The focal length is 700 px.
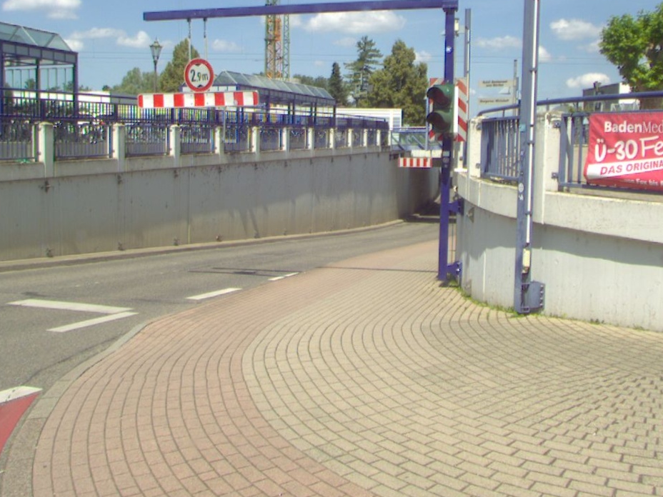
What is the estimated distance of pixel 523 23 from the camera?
739cm

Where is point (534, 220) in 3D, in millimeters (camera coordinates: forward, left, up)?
(7795, -2209, 307)

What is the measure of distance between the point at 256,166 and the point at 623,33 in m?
14.2

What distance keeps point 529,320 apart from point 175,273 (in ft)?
28.7

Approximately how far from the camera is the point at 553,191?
25.1ft

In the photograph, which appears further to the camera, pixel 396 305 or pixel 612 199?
pixel 396 305

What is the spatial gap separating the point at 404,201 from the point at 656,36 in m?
21.7

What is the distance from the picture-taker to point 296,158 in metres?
27.9

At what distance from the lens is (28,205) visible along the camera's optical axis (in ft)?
49.3

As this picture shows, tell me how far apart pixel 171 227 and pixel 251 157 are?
16.9ft

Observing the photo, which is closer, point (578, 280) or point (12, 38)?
point (578, 280)

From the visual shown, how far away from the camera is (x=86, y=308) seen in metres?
9.73

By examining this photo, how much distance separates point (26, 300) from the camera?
1032cm

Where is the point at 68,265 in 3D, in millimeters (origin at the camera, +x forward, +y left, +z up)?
(15336, 5844, -365)

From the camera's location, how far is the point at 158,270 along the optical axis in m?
15.2

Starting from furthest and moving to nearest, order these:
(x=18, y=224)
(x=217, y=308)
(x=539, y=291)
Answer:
(x=18, y=224)
(x=217, y=308)
(x=539, y=291)

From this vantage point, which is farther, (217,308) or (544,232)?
(217,308)

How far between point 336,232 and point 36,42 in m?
16.7

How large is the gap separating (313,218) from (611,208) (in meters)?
23.9

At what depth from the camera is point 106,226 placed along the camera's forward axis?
1751 centimetres

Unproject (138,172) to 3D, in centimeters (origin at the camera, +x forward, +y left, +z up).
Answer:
(1855, 518, 197)

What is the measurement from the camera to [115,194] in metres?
17.7

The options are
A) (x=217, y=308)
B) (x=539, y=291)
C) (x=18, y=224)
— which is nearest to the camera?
(x=539, y=291)
